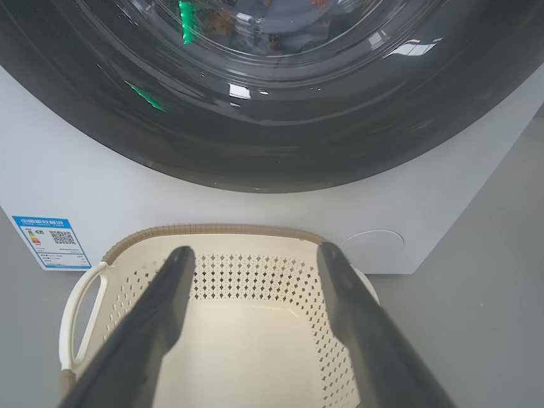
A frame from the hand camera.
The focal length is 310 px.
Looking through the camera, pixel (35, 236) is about 0.357 m away.
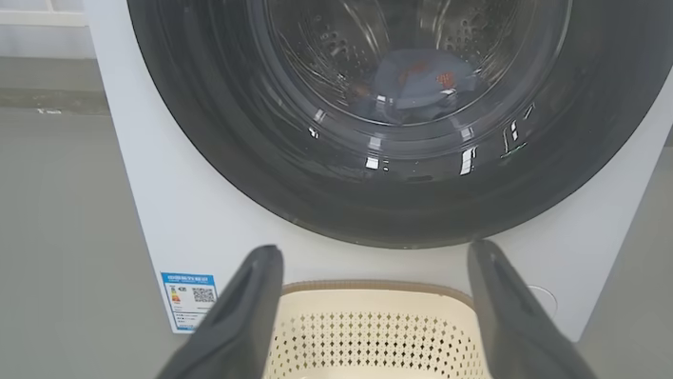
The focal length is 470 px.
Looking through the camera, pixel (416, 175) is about 0.455 m away.
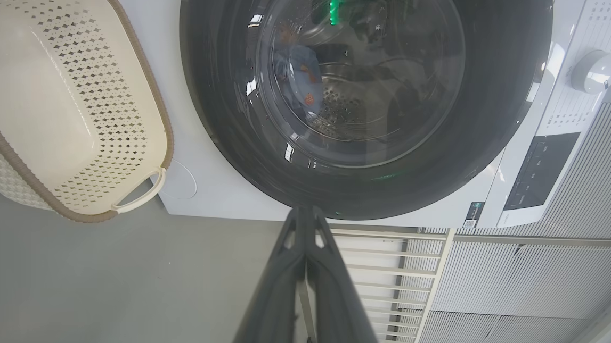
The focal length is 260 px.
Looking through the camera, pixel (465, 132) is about 0.349 m away.
